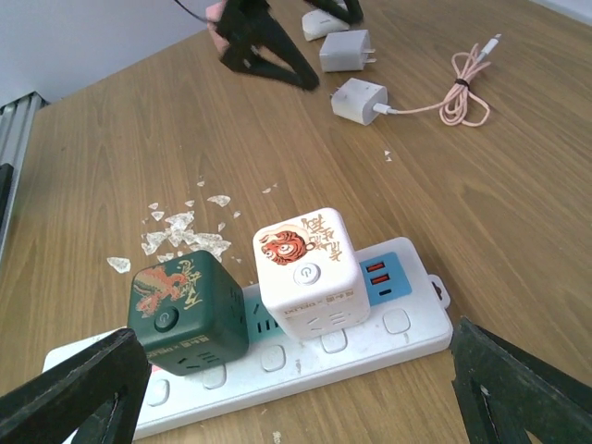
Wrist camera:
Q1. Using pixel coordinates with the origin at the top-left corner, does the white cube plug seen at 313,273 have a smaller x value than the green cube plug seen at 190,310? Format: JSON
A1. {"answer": "no"}

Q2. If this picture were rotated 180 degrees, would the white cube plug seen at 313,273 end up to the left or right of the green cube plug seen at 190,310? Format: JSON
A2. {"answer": "left"}

